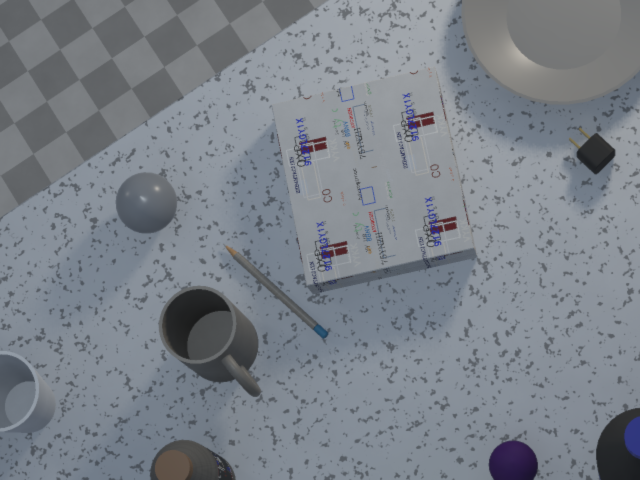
What is the Euclidean distance between the charger seen at <594, 152> and the box seen at <373, 181>? No need to be exact. Reply in plain English.
roughly 0.2 meters
Need depth of the pen seen at <278, 293> from the camera. No need to be exact. Reply in plain English.
Close to 1.8 meters.
What distance separates the charger seen at <594, 152> from the camera? No need to be exact. Reply in plain English.
The camera is 1.7 meters from the charger seen at <594, 152>.
